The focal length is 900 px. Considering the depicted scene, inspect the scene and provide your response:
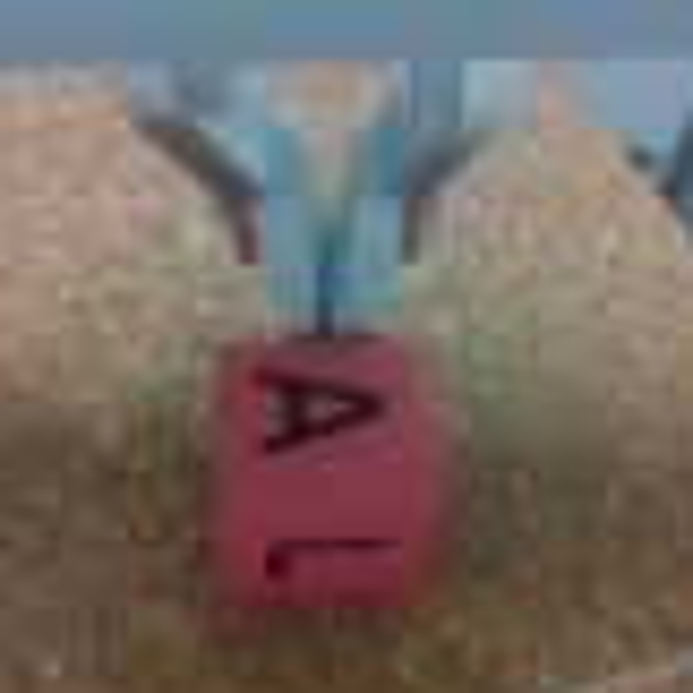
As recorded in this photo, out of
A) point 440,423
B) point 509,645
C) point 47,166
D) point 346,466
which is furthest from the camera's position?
point 47,166

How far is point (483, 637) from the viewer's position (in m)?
0.16

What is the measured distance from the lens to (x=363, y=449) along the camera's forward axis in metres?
0.14

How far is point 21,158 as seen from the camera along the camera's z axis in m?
0.24

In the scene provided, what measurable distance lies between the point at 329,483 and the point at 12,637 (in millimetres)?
65

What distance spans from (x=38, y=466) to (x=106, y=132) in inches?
4.32

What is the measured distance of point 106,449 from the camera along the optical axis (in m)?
0.18

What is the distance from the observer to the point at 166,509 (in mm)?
175

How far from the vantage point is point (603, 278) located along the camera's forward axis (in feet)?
0.75

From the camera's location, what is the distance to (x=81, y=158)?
0.800 feet

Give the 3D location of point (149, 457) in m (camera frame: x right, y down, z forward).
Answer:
(-0.040, 0.023, 0.183)

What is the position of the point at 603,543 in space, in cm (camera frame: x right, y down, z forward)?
(5.1, 3.9, 17.8)

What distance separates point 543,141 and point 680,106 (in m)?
0.86

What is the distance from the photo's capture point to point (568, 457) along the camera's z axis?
0.627 ft

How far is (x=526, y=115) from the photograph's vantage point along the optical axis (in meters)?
0.27

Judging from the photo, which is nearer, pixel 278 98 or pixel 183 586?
pixel 183 586

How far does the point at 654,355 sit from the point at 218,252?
108 mm

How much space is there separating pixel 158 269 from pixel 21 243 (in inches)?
1.34

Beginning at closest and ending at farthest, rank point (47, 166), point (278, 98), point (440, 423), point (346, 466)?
point (346, 466)
point (440, 423)
point (47, 166)
point (278, 98)

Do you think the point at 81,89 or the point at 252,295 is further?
the point at 81,89

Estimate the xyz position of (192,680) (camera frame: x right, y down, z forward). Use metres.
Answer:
(-0.026, 0.057, 0.154)

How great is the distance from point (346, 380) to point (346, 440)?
0.02 m

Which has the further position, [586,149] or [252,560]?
[586,149]
